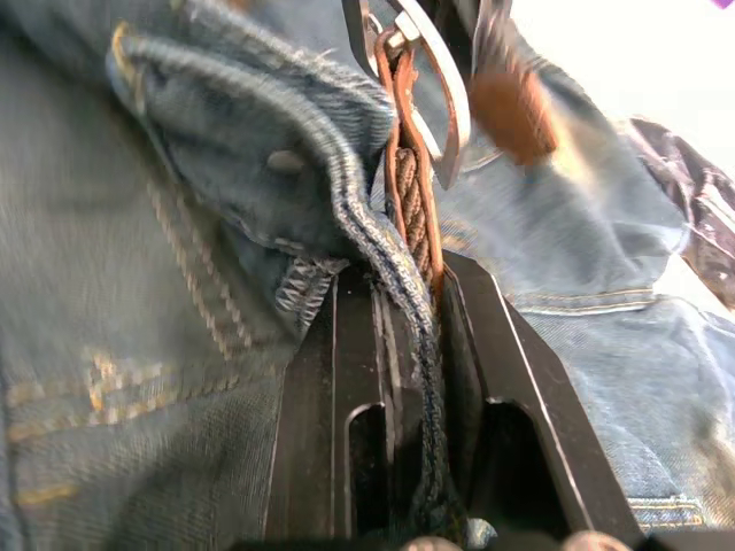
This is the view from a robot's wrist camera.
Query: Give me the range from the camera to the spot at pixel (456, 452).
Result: 6.3 cm
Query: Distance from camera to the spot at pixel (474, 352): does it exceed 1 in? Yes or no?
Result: Yes
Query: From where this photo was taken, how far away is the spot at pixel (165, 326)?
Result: 11.5 cm
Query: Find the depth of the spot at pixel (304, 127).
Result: 7.3 cm
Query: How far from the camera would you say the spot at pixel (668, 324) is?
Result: 23.4 cm
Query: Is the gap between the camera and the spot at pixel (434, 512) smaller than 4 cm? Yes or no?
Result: No
